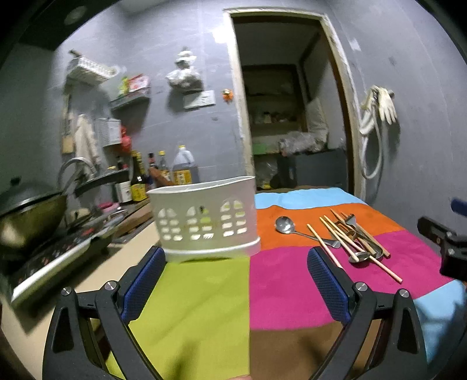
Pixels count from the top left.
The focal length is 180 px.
For my lab report, what is the width of the white perforated plastic caddy?
17.4 centimetres, roughly.

How far is the white perforated plastic caddy from where the picture was taken?
27.4 centimetres.

